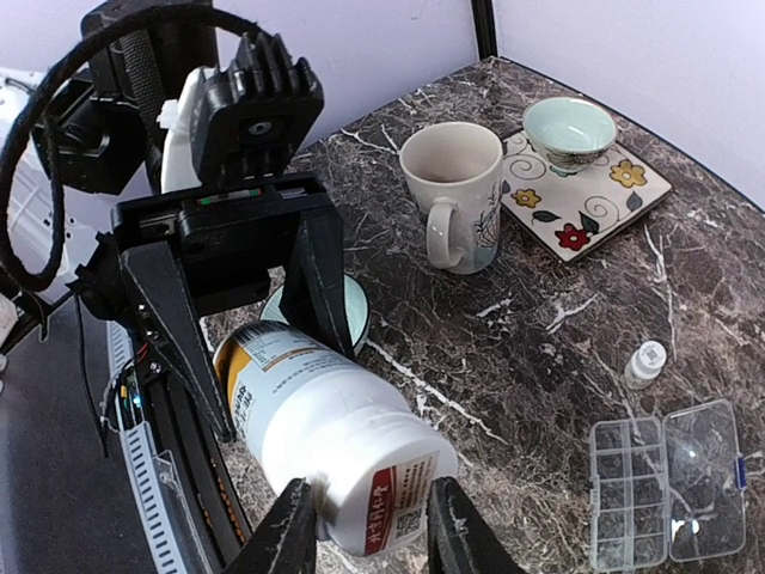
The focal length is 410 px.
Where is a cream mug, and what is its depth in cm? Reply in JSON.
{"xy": [452, 190], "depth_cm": 32.1}
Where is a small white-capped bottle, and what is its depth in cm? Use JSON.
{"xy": [647, 359], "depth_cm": 28.1}
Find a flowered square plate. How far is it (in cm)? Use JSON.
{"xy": [592, 196], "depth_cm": 43.5}
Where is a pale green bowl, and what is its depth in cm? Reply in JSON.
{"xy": [569, 127], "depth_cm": 45.7}
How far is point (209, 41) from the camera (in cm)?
16.3
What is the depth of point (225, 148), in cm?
11.6
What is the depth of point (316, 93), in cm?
10.6
